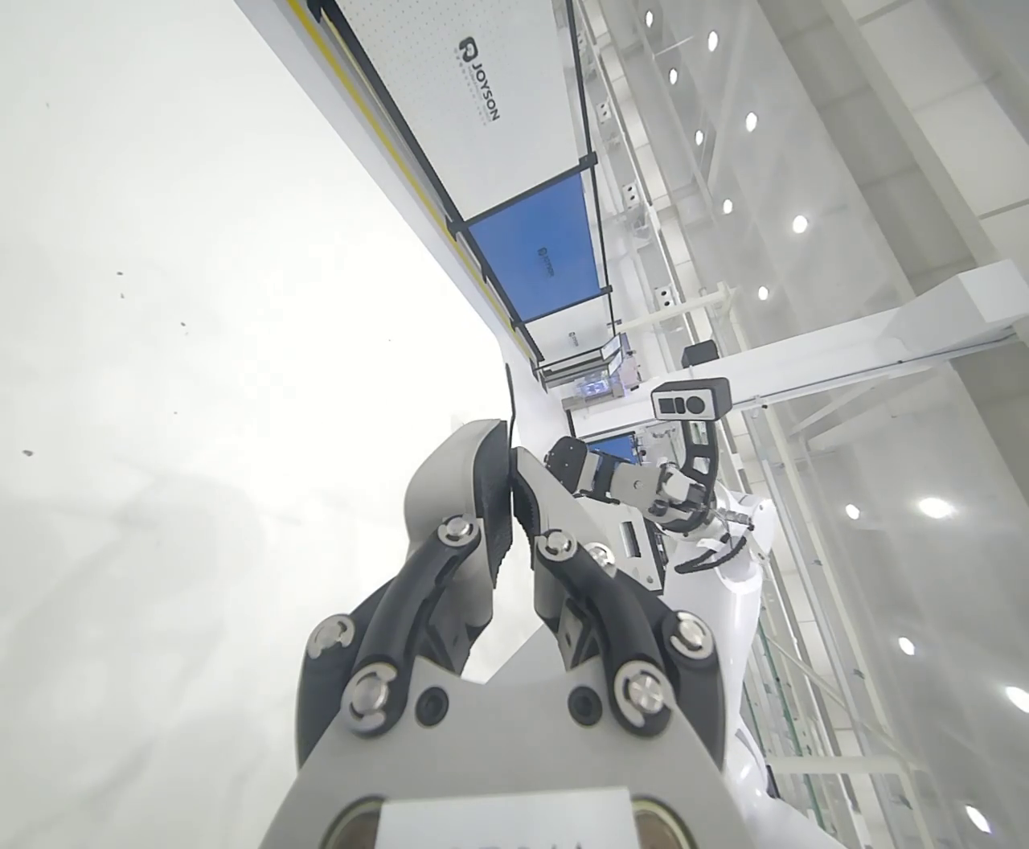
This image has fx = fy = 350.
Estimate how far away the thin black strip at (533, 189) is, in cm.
181.6
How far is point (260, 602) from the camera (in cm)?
19.4
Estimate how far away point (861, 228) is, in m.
2.59
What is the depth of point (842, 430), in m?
3.30
